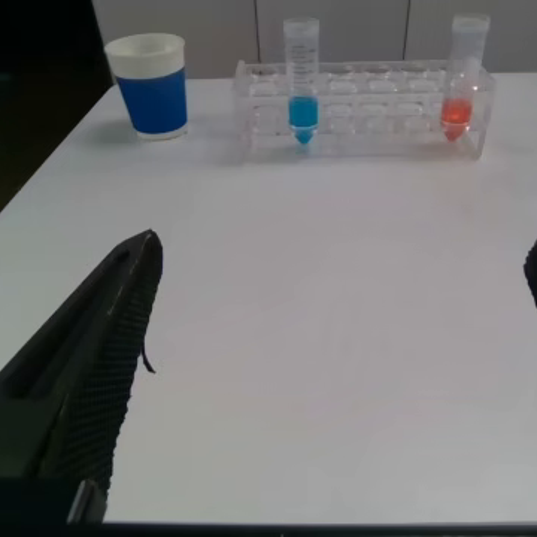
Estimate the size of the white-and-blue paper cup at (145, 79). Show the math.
Real span: about 10.6 cm
Endpoints: (144, 34), (147, 137)
Span in pixels = sqrt((147 - 144)^2 + (137 - 34)^2) = 103 px
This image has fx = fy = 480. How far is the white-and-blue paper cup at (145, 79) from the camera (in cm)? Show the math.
Distance from the camera = focal length * real span / span in pixels = 480 * 10.6 / 103 = 49.4 cm
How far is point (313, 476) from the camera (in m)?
0.233
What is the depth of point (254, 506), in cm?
22.3
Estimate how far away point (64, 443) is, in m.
0.069
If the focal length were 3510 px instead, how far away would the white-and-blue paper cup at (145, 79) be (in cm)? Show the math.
Distance from the camera = focal length * real span / span in pixels = 3510 * 10.6 / 103 = 361.2 cm
